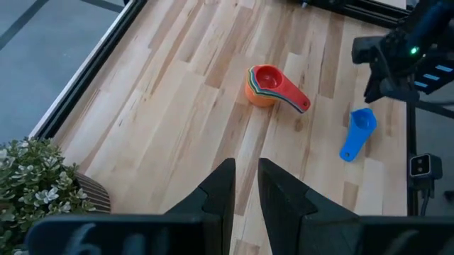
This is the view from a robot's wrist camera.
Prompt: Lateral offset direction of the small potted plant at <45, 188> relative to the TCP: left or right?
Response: Left.

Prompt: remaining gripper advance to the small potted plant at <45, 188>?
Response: 12 cm.

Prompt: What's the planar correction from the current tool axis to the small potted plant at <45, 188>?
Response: Left 22 cm; down 10 cm.

